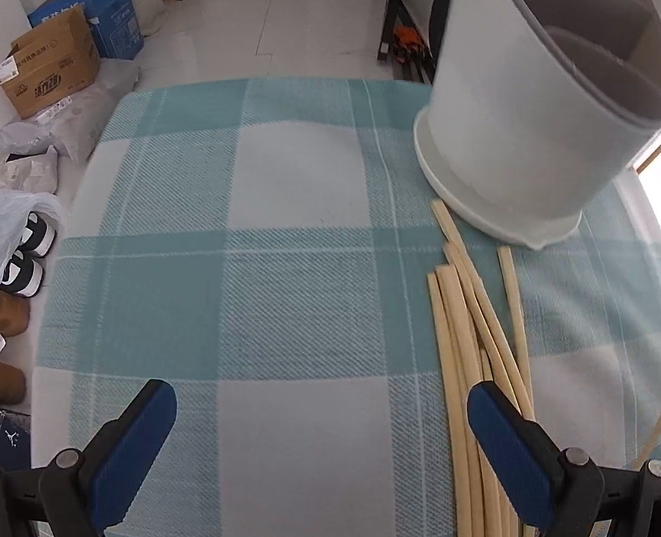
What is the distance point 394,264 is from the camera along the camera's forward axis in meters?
0.16

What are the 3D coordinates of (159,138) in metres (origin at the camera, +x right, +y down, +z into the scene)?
(-0.107, -0.084, 0.185)

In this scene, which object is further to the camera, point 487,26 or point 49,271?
point 49,271

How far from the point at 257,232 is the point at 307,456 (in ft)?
0.34

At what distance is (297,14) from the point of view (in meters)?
1.08

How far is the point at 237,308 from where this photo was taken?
0.475ft

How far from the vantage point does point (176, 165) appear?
0.578 feet

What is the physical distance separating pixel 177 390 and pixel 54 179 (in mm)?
879

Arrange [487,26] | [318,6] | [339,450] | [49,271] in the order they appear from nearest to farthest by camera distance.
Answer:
[487,26], [339,450], [49,271], [318,6]

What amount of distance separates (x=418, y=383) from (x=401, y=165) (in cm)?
11.9

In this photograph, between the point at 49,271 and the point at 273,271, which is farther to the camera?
the point at 49,271

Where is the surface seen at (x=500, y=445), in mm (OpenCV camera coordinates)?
(50, 50, 80)

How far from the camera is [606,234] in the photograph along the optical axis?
183 millimetres

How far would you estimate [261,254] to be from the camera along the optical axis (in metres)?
0.16

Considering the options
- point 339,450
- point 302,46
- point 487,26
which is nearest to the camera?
point 487,26

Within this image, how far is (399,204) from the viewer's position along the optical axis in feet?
0.57

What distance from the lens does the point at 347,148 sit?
0.19 m

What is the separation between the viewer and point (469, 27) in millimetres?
101

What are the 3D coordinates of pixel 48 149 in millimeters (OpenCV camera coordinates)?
(-764, -343, 654)

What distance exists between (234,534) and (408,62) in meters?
1.10

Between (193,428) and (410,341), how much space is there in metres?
0.10

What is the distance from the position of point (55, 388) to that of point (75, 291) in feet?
0.17

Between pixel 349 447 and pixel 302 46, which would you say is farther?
pixel 302 46
